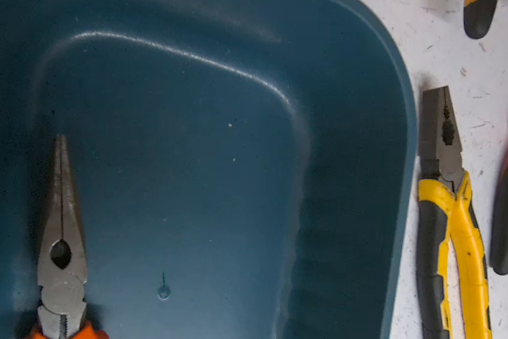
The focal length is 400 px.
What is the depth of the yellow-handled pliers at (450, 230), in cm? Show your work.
Actual size ≈ 4.2 cm
Endpoints: (417, 234), (478, 228)
Apparent size = √((478 - 417)² + (234 - 228)²) = 61 px
Distance from the camera = focal length × actual size / apparent size = 400 × 4.2 / 61 = 27.5 cm
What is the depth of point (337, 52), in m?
0.172
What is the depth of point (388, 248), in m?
0.172
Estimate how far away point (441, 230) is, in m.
0.253
